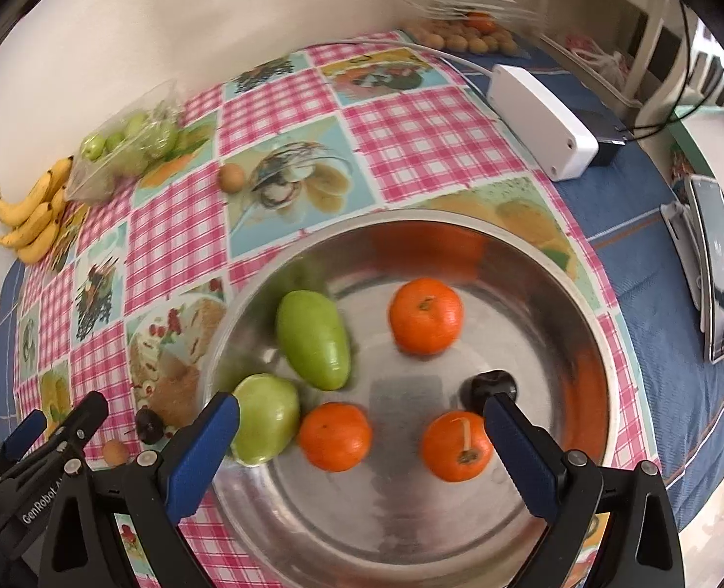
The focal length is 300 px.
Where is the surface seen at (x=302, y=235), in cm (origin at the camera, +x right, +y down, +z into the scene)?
(-4.1, -4.1, 20.3)

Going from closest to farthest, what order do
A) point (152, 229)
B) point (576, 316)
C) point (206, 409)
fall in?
point (206, 409)
point (576, 316)
point (152, 229)

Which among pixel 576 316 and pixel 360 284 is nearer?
pixel 576 316

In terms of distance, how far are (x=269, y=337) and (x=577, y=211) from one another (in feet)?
0.792

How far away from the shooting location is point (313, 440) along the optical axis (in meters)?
0.132

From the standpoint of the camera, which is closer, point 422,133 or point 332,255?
point 332,255

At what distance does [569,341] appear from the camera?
137 mm

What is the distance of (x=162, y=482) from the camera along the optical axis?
5.2cm

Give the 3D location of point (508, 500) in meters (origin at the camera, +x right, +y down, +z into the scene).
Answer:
(0.087, 0.120, 0.129)

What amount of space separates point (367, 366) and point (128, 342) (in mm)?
208

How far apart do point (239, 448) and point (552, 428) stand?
178 mm

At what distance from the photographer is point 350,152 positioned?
0.224 m

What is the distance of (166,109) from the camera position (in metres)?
0.238

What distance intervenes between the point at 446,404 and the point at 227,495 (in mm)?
136

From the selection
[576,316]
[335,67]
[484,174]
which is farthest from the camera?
[335,67]

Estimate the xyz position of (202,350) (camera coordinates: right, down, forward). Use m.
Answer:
(-0.113, 0.039, 0.188)

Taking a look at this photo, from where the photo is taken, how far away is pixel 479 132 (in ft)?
0.710

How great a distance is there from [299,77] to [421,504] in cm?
41.9

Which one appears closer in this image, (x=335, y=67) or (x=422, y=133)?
(x=422, y=133)

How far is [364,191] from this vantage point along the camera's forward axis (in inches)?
8.24

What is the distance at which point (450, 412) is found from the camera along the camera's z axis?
13.9 centimetres

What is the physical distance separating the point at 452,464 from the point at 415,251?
0.381ft

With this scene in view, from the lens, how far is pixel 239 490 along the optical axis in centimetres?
13.4
